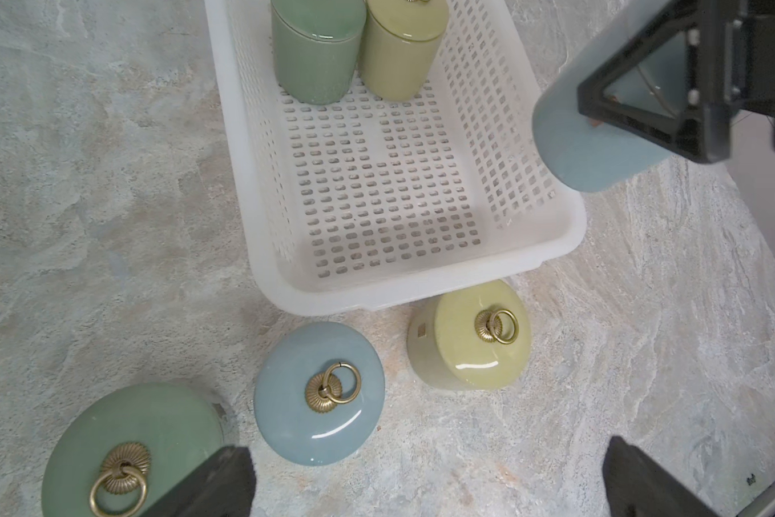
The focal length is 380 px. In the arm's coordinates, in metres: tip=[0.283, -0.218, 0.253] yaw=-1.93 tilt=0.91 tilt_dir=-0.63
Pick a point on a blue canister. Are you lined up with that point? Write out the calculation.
Blue canister: pixel (318, 401)
Where the gripper would land, going straight down: (350, 429)
Error right in the image ≈ -0.020 m
Error up in the image ≈ 0.015 m
Image right, in the arm's axes = (cos(yaw), sin(yaw)) = (cos(-1.93), sin(-1.93)) = (-0.352, -0.936)
Image up, in the arm's axes = (-sin(yaw), cos(yaw)) = (0.936, -0.352)
Move = error right * image right + error up * image up = -0.020 * (-0.352, -0.936) + 0.015 * (0.936, -0.352) = (0.021, 0.013) m
Target = tip + move = (0.283, -0.218) + (0.021, 0.013) = (0.304, -0.205) m
Length of the move = sqrt(0.021^2 + 0.013^2) = 0.025 m
Lined up (within 0.02 m)? 0.025 >= 0.02, so no
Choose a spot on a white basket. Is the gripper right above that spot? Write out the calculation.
White basket: pixel (398, 201)
Where the gripper would land, going straight down: (350, 429)
Error right in the image ≈ 0.043 m
Error up in the image ≈ 0.189 m
Image right, in the arm's axes = (cos(yaw), sin(yaw)) = (cos(-1.93), sin(-1.93)) = (-0.352, -0.936)
Image up, in the arm's axes = (-sin(yaw), cos(yaw)) = (0.936, -0.352)
Move = error right * image right + error up * image up = 0.043 * (-0.352, -0.936) + 0.189 * (0.936, -0.352) = (0.162, -0.107) m
Target = tip + move = (0.283, -0.218) + (0.162, -0.107) = (0.445, -0.325) m
Length of the move = sqrt(0.162^2 + (-0.107)^2) = 0.194 m
Lined up (within 0.02 m)? 0.194 >= 0.02, so no
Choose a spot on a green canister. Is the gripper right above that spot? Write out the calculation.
Green canister: pixel (318, 8)
Where the gripper would land, going straight down: (350, 429)
Error right in the image ≈ -0.050 m
Error up in the image ≈ 0.296 m
Image right, in the arm's axes = (cos(yaw), sin(yaw)) = (cos(-1.93), sin(-1.93)) = (-0.352, -0.936)
Image up, in the arm's axes = (-sin(yaw), cos(yaw)) = (0.936, -0.352)
Move = error right * image right + error up * image up = -0.050 * (-0.352, -0.936) + 0.296 * (0.936, -0.352) = (0.295, -0.057) m
Target = tip + move = (0.283, -0.218) + (0.295, -0.057) = (0.578, -0.275) m
Length of the move = sqrt(0.295^2 + (-0.057)^2) = 0.300 m
Lined up (within 0.02 m)? 0.300 >= 0.02, so no
